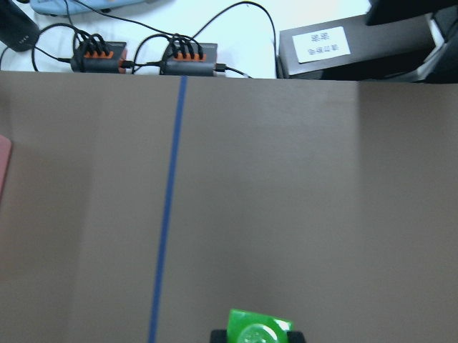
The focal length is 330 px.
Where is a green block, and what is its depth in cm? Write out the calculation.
Pixel: (247, 326)
Edge pixels: (227, 326), (292, 326)
Apparent size = 292 - 227 = 65 px
True size ~ 3.1 cm
Depth = focal length * true size / apparent size = 330 * 3.1 / 65 = 15.7 cm
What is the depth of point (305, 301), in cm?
41.4
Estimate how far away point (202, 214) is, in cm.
45.1
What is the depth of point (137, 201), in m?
0.47
